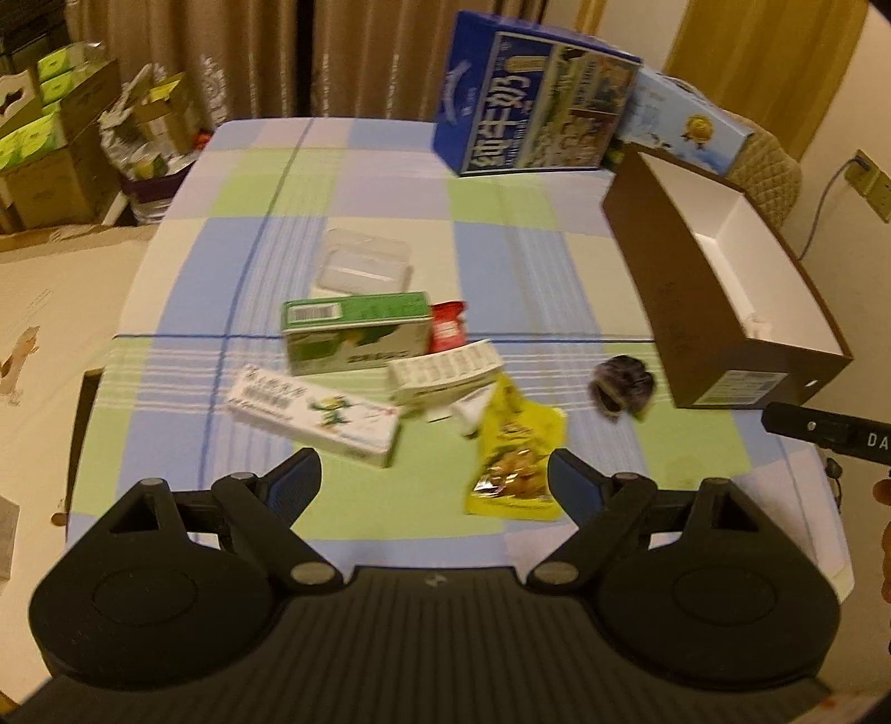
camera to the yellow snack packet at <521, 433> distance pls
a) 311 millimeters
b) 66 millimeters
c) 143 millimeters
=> a
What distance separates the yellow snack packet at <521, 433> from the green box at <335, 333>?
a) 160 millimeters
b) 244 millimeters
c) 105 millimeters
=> a
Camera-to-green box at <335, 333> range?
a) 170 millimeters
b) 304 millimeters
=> b
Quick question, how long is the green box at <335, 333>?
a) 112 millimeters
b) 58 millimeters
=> a
